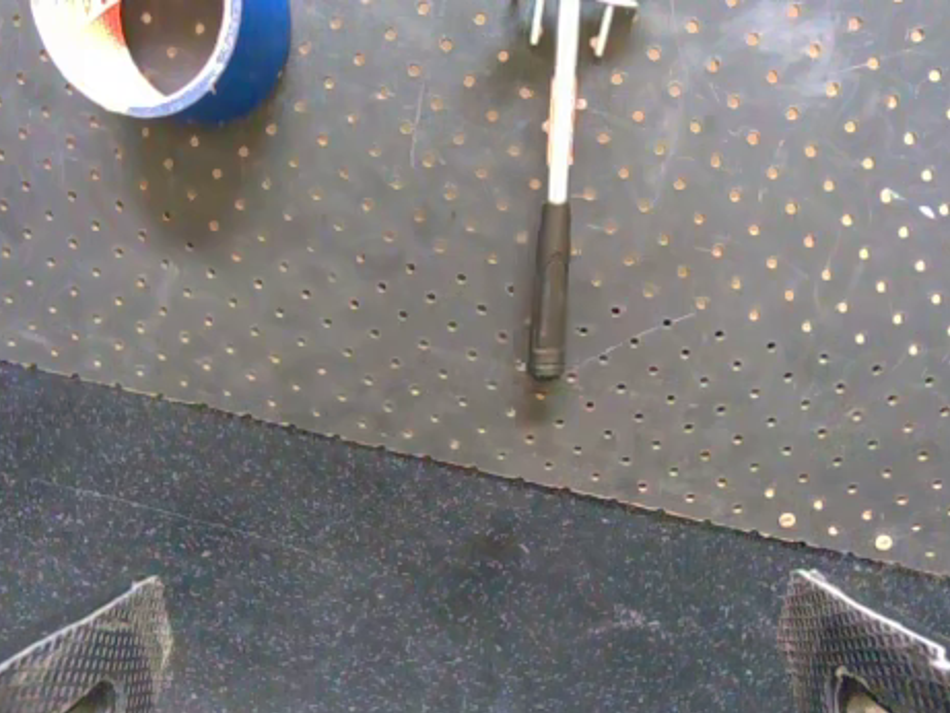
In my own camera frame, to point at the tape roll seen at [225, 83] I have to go up.
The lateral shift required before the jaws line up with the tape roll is 4 in left.
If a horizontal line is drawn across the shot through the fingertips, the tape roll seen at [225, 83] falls above it.
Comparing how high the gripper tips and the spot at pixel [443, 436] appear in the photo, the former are lower.
